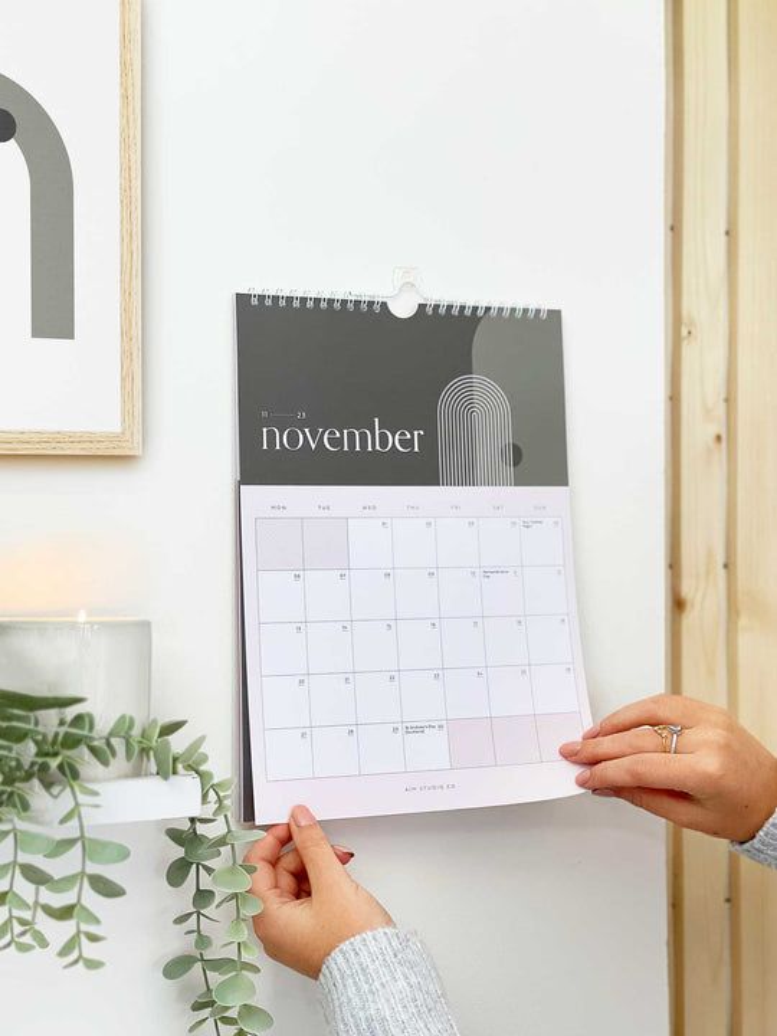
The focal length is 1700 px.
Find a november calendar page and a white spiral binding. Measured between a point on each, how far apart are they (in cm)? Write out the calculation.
November calendar page: pixel (405, 559), depth ≈ 104.9 cm
White spiral binding: pixel (383, 301), depth ≈ 106.1 cm
Gap in the image plane ≈ 16.1 cm
Depth gap = 106.1 − 104.9 = 1.2 cm
Distance = √(gap in the image plane² + depth gap²) = √(16.1² + 1.2²) = 16.1 cm
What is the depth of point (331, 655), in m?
1.028
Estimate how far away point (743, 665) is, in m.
1.135
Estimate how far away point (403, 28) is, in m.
1.077
